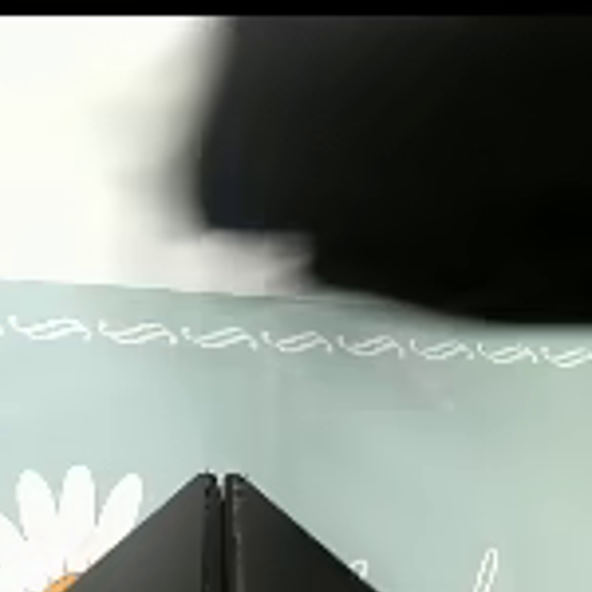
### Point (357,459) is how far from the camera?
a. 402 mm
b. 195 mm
a

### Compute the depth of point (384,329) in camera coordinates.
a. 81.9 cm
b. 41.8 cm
b

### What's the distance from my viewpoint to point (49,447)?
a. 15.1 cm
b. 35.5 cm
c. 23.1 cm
b

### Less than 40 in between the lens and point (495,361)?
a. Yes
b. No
a

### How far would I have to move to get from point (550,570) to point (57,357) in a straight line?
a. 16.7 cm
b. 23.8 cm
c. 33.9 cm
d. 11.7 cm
b

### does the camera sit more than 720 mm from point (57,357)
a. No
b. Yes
a

